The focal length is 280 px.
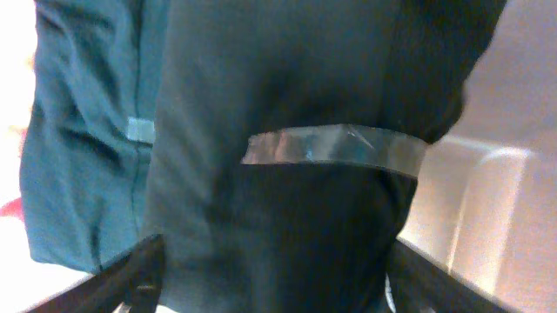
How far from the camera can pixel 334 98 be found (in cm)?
10.1

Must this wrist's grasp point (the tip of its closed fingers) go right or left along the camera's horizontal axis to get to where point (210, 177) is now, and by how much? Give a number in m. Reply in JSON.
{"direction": "left", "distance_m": 0.022}

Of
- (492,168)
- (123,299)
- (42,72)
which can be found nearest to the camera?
(123,299)

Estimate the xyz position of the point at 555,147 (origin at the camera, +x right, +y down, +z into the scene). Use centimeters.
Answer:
(17.7, -0.5, 17.7)

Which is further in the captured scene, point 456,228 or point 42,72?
point 456,228

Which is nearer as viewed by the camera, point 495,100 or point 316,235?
point 316,235

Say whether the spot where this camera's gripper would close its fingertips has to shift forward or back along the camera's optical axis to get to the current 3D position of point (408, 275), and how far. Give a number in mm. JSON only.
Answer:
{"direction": "back", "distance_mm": 19}

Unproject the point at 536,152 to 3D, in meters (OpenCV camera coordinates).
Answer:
(0.166, -0.002, 0.178)

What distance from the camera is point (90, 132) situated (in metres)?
0.16

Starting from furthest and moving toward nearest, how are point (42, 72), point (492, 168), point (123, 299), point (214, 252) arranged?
point (492, 168) > point (42, 72) > point (214, 252) > point (123, 299)

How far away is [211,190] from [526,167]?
7.92 inches

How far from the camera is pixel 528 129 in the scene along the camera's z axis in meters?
0.18

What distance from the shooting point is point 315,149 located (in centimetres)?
9.5

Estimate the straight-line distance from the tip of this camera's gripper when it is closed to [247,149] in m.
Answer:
0.04

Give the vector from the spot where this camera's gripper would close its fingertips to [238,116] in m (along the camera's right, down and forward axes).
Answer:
(-0.014, -0.049, 0.007)

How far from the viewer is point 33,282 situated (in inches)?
8.03

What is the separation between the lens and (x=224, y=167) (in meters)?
0.10

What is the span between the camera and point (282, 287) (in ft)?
0.28

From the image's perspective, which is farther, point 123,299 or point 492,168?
point 492,168

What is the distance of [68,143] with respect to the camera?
16.2 centimetres

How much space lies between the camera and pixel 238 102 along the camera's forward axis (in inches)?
4.05

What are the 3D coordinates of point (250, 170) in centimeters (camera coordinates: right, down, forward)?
(-0.9, 0.5, 9.6)

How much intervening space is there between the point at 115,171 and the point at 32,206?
57mm

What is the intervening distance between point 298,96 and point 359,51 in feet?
0.09

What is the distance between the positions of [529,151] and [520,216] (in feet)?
0.14

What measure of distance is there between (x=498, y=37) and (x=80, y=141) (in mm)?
263

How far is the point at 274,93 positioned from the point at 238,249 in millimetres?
56
